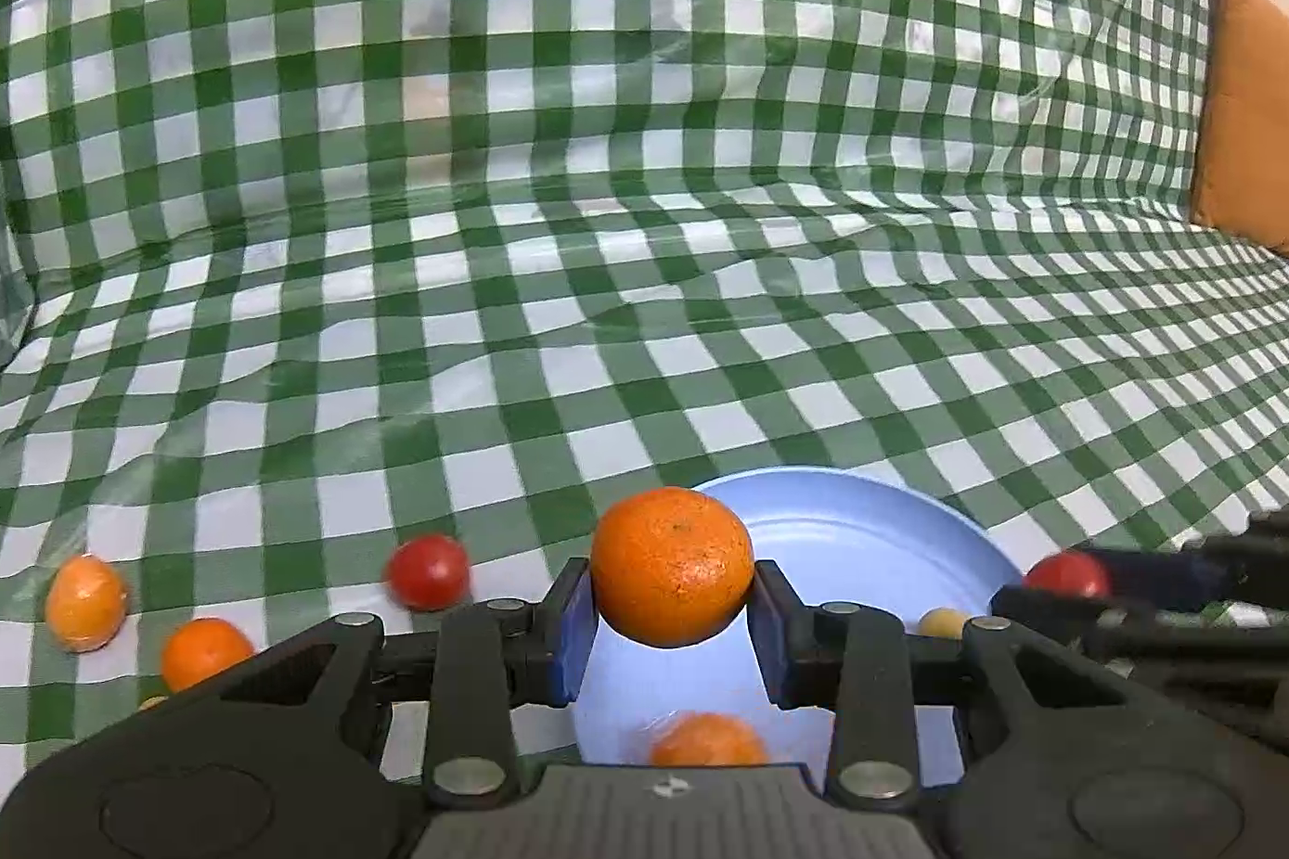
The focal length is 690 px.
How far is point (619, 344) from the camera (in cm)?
39.1
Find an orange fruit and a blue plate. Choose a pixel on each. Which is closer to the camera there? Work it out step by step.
Orange fruit: pixel (672, 557), depth ≈ 13.8 cm
Blue plate: pixel (852, 536), depth ≈ 30.2 cm
Compare the depths: 13.8 < 30.2
Closer to the camera: orange fruit
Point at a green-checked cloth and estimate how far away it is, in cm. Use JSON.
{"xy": [481, 163], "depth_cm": 47.4}
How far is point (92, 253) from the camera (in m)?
0.36
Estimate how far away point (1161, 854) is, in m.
0.04
